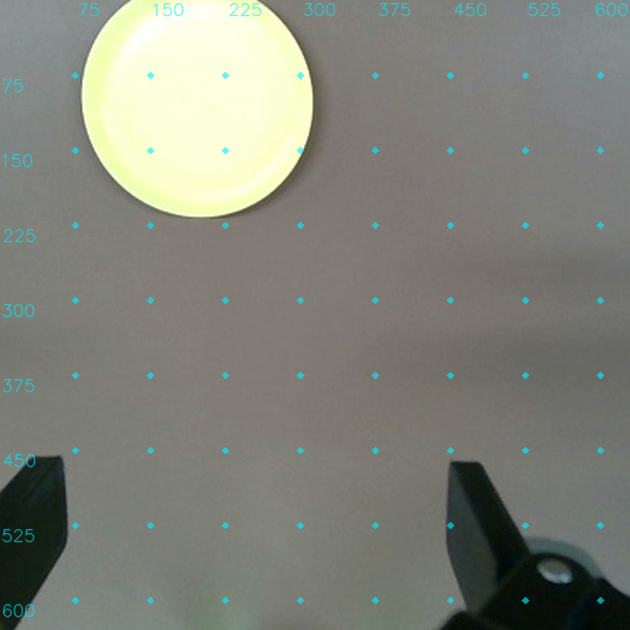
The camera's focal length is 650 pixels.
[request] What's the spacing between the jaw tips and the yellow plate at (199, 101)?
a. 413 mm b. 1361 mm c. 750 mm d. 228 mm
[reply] a
